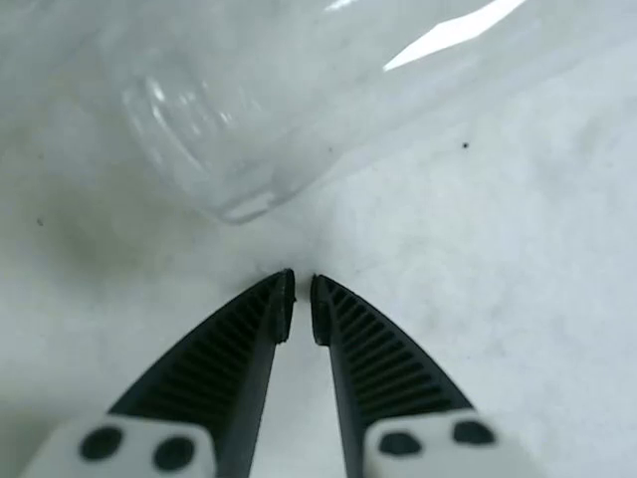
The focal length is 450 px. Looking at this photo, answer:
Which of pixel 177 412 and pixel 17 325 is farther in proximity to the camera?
pixel 17 325

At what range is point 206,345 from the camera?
9.8cm

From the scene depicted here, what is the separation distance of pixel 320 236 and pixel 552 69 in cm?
7.4

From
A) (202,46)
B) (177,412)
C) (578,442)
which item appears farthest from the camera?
(578,442)

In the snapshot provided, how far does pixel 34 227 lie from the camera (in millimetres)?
132

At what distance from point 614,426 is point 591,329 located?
44mm

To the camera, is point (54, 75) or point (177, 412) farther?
point (54, 75)

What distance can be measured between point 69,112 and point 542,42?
0.12m

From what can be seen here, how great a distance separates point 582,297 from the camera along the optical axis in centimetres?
13.9

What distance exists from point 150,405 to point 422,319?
8.7 centimetres

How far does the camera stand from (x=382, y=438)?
7.7cm

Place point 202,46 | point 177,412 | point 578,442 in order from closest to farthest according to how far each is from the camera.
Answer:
1. point 177,412
2. point 202,46
3. point 578,442

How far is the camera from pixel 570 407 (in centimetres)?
15.5

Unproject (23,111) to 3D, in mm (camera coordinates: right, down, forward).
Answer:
(-78, -33, 117)

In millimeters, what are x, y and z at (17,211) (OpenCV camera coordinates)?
(-88, -8, 128)

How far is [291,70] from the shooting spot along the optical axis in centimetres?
11.3

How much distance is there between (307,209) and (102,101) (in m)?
0.06

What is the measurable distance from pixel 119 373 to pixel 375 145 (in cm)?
11.3

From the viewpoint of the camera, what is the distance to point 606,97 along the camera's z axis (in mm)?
117

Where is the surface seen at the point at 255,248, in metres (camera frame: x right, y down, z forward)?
(-0.021, 0.003, 0.134)

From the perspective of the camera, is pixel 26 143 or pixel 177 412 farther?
pixel 26 143

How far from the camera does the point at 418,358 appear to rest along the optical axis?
0.10m

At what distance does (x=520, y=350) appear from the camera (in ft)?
0.48
